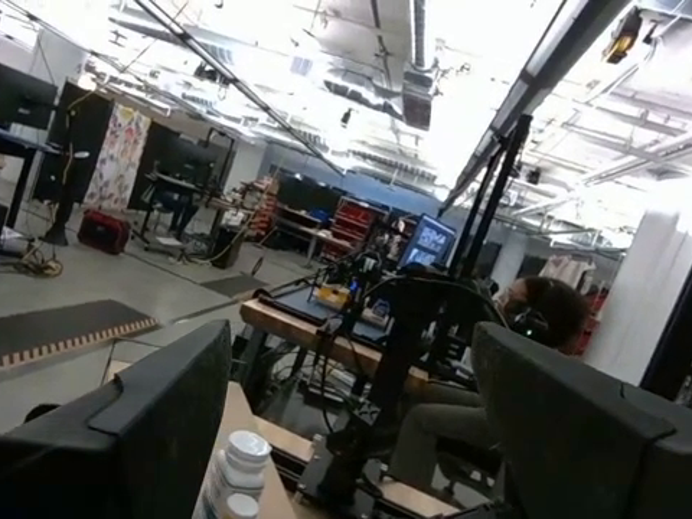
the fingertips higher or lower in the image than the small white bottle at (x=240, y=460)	higher
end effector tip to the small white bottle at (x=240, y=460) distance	34 cm
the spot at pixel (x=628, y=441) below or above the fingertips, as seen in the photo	below
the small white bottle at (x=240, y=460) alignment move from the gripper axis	left 8 cm and down 25 cm
